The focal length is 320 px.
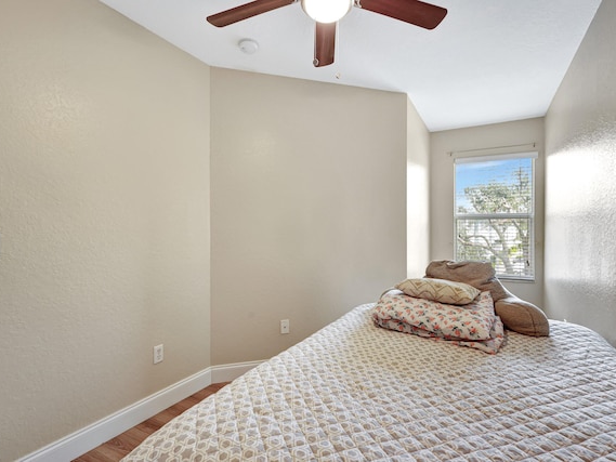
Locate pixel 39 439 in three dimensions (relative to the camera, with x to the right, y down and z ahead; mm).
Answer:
(-1258, 980, 1506)

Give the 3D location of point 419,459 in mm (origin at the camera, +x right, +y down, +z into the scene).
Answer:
(255, 522, 720)

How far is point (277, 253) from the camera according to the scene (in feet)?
8.40

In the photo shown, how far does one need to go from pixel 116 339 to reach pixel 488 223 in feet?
12.5

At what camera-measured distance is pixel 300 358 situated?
1.24 metres

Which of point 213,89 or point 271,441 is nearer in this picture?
point 271,441

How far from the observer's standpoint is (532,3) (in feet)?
5.65

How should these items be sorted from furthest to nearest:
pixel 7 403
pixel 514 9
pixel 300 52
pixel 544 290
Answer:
pixel 544 290
pixel 300 52
pixel 514 9
pixel 7 403

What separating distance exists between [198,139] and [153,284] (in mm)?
1072

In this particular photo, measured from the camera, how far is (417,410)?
915 mm

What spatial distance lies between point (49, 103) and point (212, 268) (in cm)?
137

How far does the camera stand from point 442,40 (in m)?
2.07

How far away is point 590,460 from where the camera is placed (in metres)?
0.71

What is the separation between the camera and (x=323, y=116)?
105 inches

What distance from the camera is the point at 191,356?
2289 mm

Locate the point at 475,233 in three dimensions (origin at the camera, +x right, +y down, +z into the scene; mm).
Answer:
(2020, 26, 3783)

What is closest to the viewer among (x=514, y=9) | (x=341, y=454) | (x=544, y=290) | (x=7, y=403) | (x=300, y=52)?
(x=341, y=454)

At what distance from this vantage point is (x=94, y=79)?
1723 millimetres

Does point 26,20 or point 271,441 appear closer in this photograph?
point 271,441

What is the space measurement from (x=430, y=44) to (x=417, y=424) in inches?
88.3

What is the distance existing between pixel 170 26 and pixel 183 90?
39 cm

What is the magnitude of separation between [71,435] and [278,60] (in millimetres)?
2573

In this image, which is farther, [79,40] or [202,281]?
[202,281]
